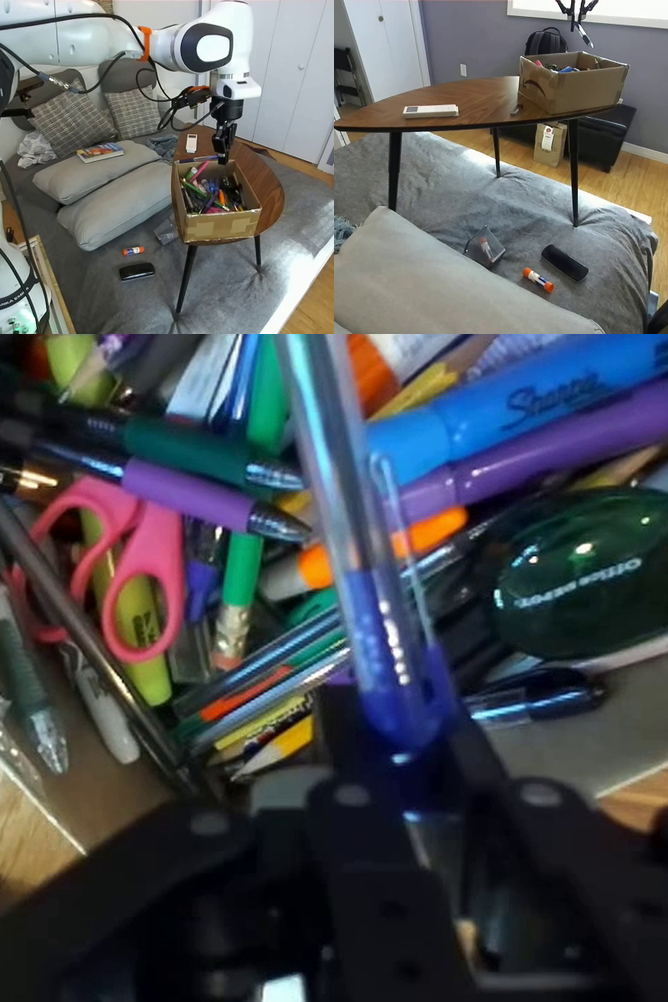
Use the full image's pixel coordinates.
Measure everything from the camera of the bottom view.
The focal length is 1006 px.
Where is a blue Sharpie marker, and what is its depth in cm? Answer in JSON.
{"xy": [565, 375], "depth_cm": 24.9}
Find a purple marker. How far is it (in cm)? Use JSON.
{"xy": [591, 431], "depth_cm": 26.2}
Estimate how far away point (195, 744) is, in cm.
32.4
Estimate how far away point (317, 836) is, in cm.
11.9
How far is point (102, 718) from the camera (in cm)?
30.9
